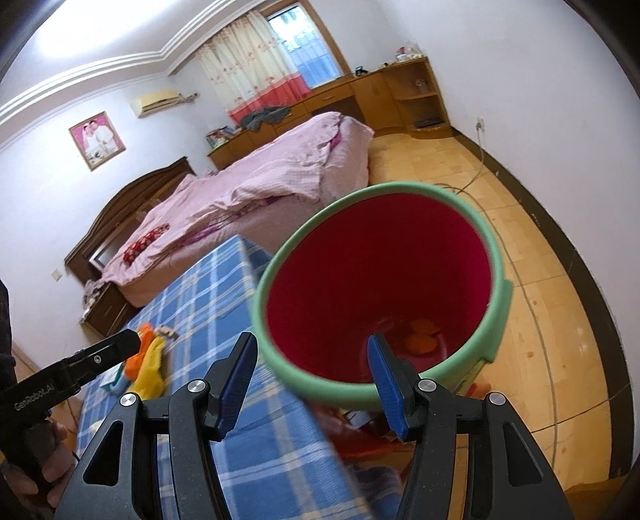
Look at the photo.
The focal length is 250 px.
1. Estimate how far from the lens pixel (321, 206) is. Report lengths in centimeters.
Pixel (321, 206) sits about 80.6 cm away.
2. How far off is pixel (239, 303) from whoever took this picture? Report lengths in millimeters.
Roughly 309 mm from the viewpoint.
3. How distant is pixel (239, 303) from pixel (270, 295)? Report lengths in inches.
approx 2.7 in
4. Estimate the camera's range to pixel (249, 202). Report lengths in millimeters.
Around 879 mm.
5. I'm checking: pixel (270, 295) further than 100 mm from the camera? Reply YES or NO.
YES
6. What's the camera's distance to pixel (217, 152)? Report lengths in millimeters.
The camera is 3190 mm from pixel (217, 152).
